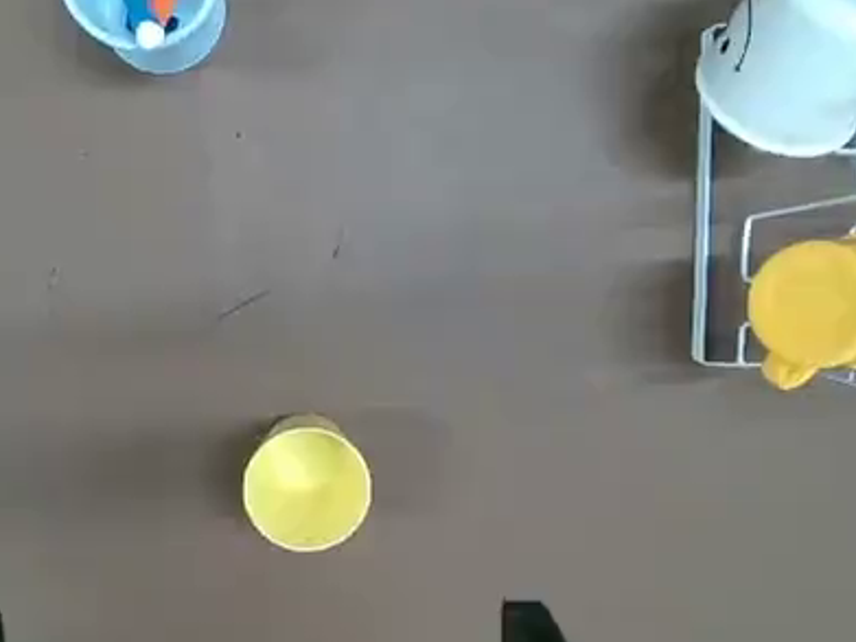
Operator: Please say distance from gripper finger tip until the yellow IKEA cup at pixel (305, 483). Use millimetres.
Robot: 382
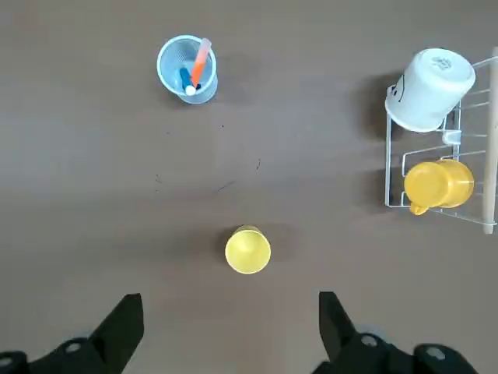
Operator: Please say distance from gripper finger tip until the yellow cup at pixel (248, 249). Use millimetres.
Robot: 382
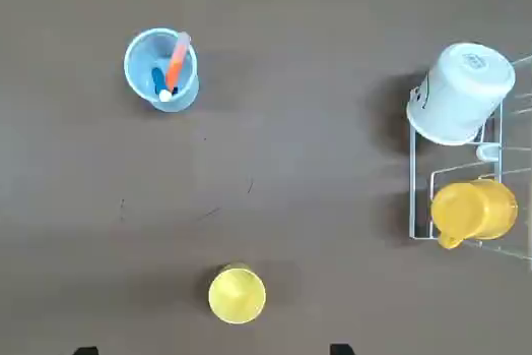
Operator: Please say distance from gripper finger tip until the white mug at pixel (462, 97). Use millimetres.
Robot: 422
